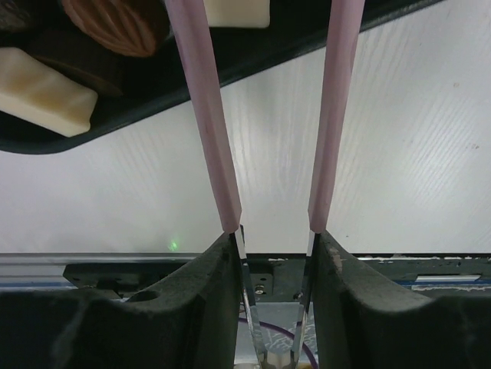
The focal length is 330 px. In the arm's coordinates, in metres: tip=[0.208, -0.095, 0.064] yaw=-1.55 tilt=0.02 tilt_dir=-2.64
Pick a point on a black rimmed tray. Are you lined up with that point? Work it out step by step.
Black rimmed tray: at (42, 144)
Spot straight below the gripper: (275, 138)
Offset right in the picture ~ -0.108 m
Offset up in the picture ~ 0.021 m
Picture right, in the arm's axes = (cos(yaw), sin(yaw)) = (cos(-1.55), sin(-1.55)) = (0.021, -1.000)
Picture up, in the arm's axes = (-sin(yaw), cos(yaw)) = (1.000, 0.021)
Move = offset right * picture right + offset up * picture up = -0.108 * (0.021, -1.000) + 0.021 * (1.000, 0.021) = (0.019, 0.108) m
Target = tip + move = (0.208, -0.095) + (0.019, 0.108) = (0.227, 0.013) m
Distance to move = sqrt(0.019**2 + 0.108**2) = 0.110 m
Lined up (within 0.02 m)? 0.110 >= 0.02, so no
